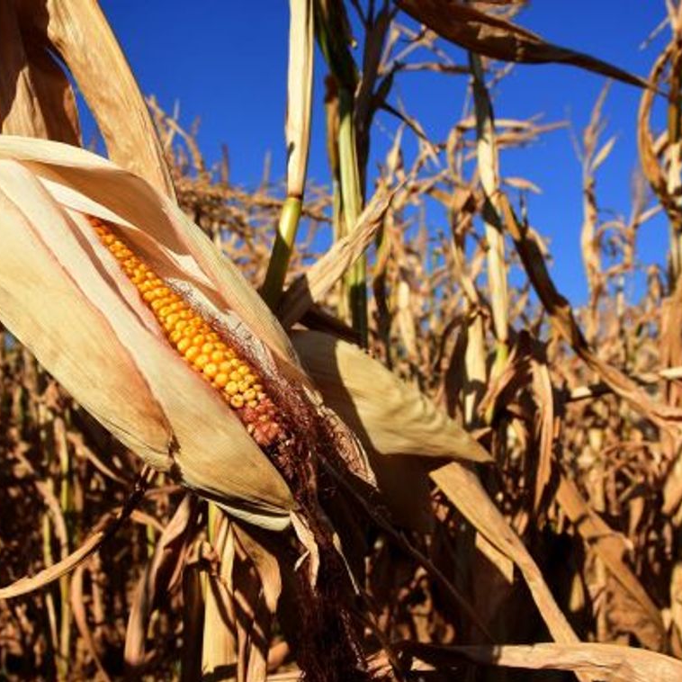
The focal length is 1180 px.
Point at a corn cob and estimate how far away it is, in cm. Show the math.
Location: (197, 342)
Edge pixels: (88, 216), (280, 436)
Span in the image = sqrt((280 - 88)**2 + (436 - 216)**2) = 292 px
Actual span ~ 13.1 cm
Distance from the camera = focal length * actual span / span in the image = 1180 * 13.1 / 292 = 52.9 cm
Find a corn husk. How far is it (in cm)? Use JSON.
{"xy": [99, 307], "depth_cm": 51.2}
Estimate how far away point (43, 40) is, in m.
0.640
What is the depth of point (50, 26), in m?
0.624
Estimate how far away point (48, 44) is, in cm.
64.2
